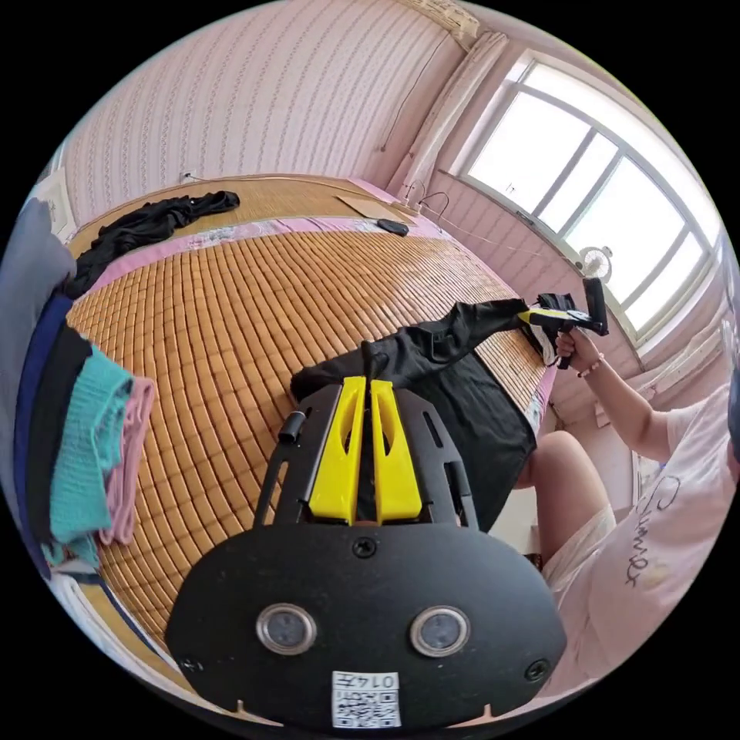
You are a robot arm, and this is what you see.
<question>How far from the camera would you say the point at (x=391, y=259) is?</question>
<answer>Roughly 675 millimetres from the viewpoint.</answer>
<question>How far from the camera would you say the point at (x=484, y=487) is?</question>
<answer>Roughly 344 millimetres from the viewpoint.</answer>
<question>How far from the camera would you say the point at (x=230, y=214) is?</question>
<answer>Roughly 558 millimetres from the viewpoint.</answer>
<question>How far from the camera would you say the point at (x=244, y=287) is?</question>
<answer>Roughly 406 millimetres from the viewpoint.</answer>
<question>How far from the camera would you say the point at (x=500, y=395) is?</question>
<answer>Roughly 489 millimetres from the viewpoint.</answer>
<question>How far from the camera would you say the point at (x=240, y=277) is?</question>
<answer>Roughly 415 millimetres from the viewpoint.</answer>
